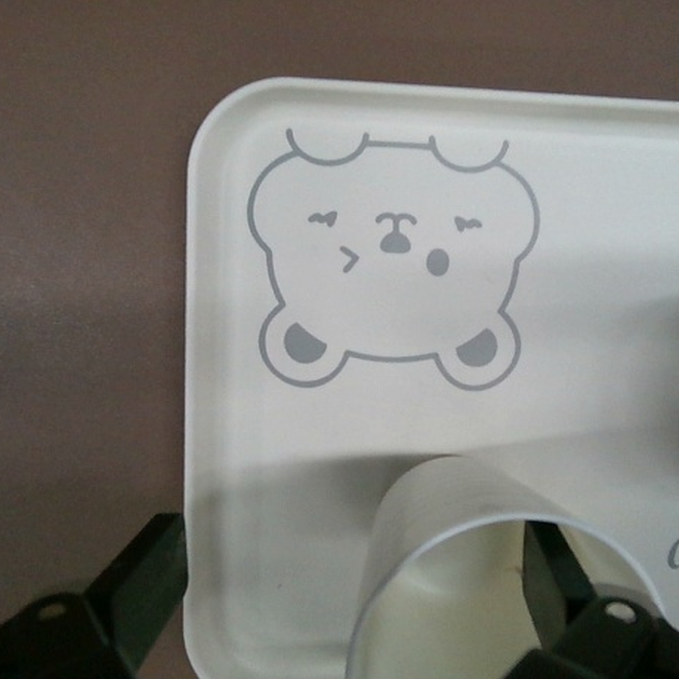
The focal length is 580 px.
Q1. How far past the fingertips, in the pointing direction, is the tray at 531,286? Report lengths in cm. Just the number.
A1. 5.2

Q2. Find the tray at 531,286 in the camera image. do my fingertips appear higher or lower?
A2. lower

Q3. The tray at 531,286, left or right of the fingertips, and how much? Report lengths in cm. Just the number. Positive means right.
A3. +6.2

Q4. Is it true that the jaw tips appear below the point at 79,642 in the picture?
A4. no

